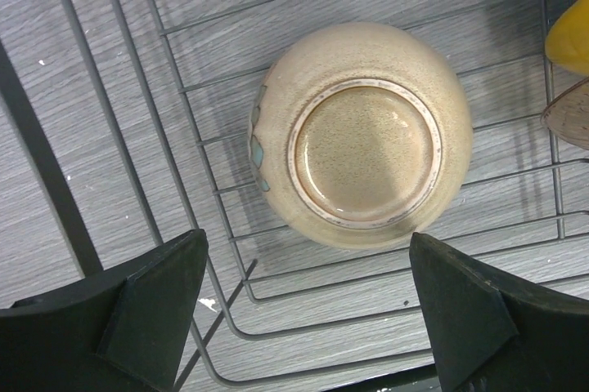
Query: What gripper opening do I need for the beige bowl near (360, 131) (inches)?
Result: Roughly 3.6 in
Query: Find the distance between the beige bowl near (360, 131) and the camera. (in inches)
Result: Roughly 5.2 in
